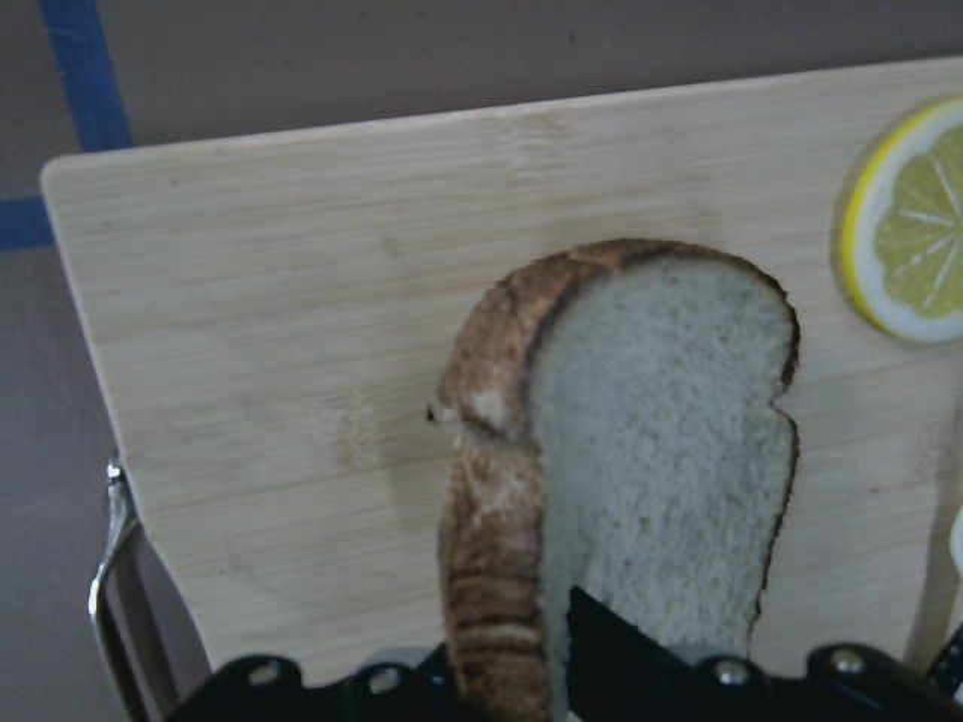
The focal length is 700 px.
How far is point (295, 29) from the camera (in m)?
0.141
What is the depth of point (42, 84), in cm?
13.5
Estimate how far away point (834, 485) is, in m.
0.188
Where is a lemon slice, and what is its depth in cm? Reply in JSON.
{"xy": [905, 214], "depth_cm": 16.3}
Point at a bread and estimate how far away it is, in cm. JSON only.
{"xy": [613, 376], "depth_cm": 14.1}
